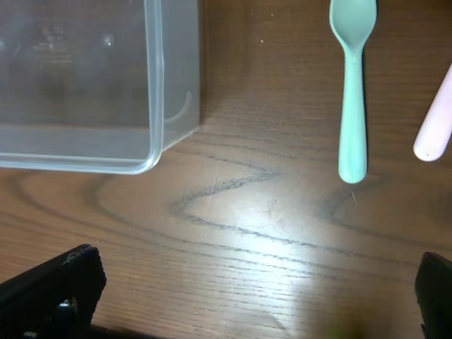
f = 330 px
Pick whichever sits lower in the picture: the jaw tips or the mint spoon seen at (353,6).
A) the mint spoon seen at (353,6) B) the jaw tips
B

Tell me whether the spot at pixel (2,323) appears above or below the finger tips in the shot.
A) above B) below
B

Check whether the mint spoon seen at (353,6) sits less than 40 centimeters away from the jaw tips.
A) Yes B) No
A

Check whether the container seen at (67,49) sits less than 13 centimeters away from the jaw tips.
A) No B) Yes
A

